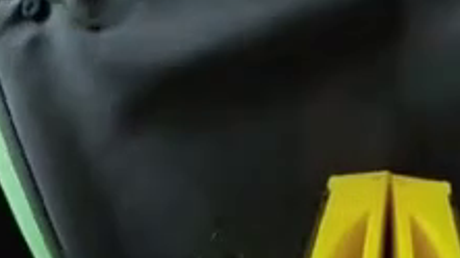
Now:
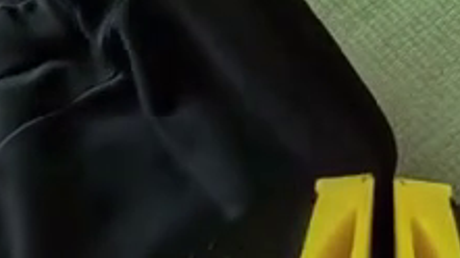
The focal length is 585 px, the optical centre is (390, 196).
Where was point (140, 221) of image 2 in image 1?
out of view
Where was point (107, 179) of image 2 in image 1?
out of view
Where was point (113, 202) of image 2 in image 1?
out of view
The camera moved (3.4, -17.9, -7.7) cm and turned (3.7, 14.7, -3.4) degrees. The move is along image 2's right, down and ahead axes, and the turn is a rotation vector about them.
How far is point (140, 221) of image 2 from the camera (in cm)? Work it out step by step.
In image 1: out of view, so can't triangulate
Estimated depth ≈ 33.7 cm
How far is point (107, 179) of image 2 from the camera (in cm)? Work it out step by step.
In image 1: out of view, so can't triangulate
Estimated depth ≈ 34.1 cm
